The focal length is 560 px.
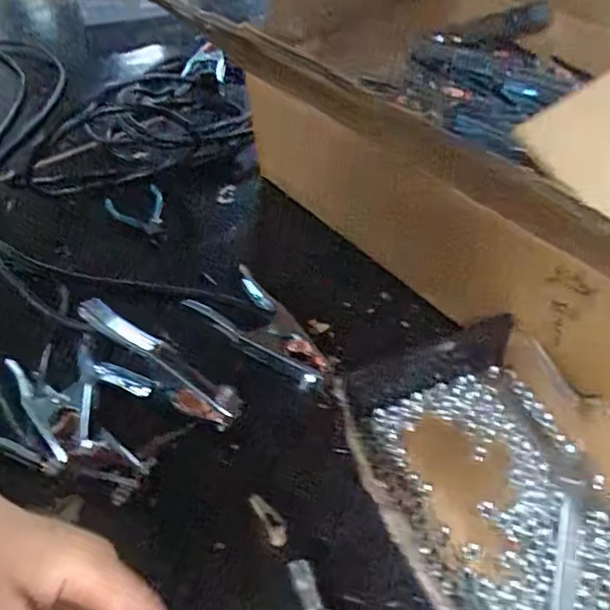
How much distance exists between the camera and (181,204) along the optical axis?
74.2 cm

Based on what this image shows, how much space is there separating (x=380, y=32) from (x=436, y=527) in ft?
2.144

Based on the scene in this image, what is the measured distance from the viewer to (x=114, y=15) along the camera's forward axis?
1.197 m

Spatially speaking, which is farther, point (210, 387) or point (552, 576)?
point (210, 387)

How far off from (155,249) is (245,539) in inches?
14.89

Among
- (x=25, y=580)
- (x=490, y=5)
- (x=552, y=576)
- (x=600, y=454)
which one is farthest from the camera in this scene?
(x=490, y=5)

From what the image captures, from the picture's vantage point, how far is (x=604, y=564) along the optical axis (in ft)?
1.282

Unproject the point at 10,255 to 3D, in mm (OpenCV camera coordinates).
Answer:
(-348, -58, 660)

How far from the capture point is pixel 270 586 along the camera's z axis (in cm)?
40.6

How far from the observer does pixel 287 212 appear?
2.261ft

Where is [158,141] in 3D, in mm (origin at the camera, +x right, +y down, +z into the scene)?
(-212, -237, 808)

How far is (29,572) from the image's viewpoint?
267 mm

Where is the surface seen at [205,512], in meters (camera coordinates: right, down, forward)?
(-0.079, 0.166, 0.446)

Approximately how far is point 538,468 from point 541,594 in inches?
3.73

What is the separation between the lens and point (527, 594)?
38.2 centimetres

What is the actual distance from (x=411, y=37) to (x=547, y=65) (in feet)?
0.603

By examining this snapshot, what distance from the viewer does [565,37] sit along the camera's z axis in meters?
0.660

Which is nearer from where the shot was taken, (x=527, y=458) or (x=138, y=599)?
(x=138, y=599)

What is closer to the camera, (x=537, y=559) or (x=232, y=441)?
(x=537, y=559)

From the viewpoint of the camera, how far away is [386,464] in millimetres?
459

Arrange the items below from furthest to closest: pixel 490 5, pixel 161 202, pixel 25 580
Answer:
pixel 161 202, pixel 490 5, pixel 25 580

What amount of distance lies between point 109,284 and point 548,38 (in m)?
0.588

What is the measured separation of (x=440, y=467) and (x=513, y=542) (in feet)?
0.247
